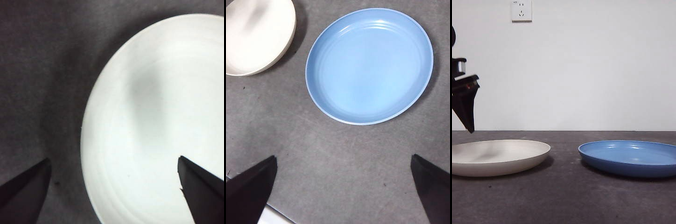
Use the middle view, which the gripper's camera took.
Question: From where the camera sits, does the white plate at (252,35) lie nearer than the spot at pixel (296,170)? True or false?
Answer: false

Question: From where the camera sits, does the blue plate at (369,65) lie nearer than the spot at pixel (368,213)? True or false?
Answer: false

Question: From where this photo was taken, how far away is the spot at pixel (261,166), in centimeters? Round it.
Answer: 11 cm

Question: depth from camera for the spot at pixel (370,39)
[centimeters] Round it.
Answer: 36 cm

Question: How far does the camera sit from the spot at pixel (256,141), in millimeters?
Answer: 375 mm

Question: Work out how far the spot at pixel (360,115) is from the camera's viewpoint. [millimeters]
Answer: 325 mm

